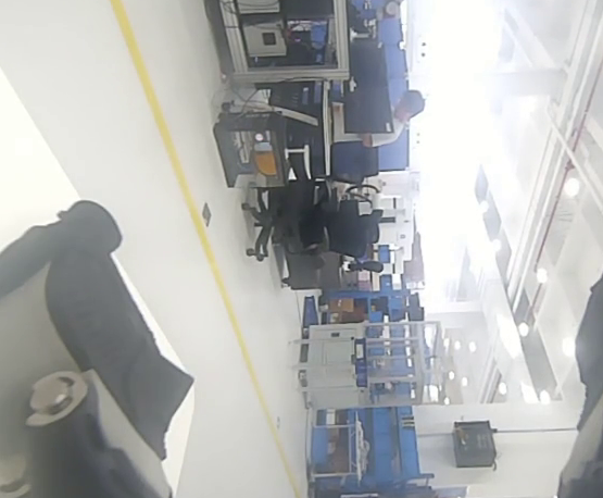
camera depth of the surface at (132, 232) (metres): 2.18
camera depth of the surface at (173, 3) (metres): 2.65
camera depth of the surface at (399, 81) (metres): 3.93
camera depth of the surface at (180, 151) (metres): 2.70
